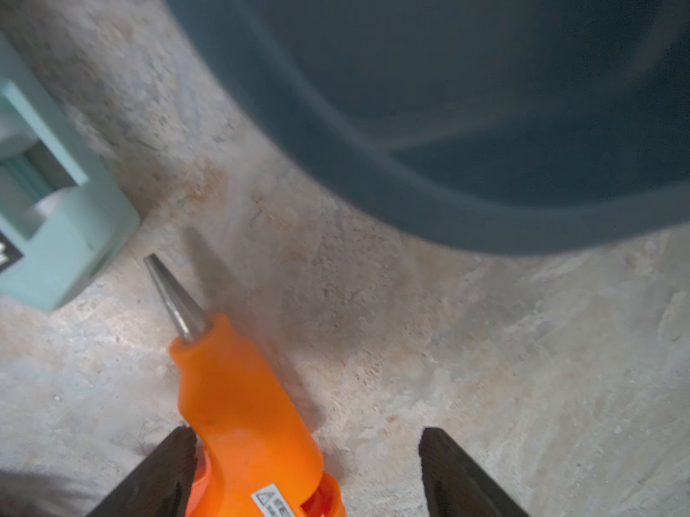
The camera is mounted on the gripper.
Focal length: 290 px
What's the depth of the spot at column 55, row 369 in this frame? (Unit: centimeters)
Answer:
From where the picture was taken, the spot at column 55, row 369 is about 8.6 cm away.
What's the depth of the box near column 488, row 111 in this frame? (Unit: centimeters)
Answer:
From where the picture was taken, the box near column 488, row 111 is about 10.1 cm away.
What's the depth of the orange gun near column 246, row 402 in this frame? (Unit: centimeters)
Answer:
From where the picture was taken, the orange gun near column 246, row 402 is about 8.5 cm away.
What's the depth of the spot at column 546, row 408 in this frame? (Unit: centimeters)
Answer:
From where the picture was taken, the spot at column 546, row 408 is about 15.6 cm away.
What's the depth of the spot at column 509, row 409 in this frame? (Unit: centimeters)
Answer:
From where the picture was taken, the spot at column 509, row 409 is about 14.9 cm away.
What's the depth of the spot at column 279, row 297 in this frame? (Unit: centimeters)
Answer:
From where the picture was taken, the spot at column 279, row 297 is about 10.2 cm away.
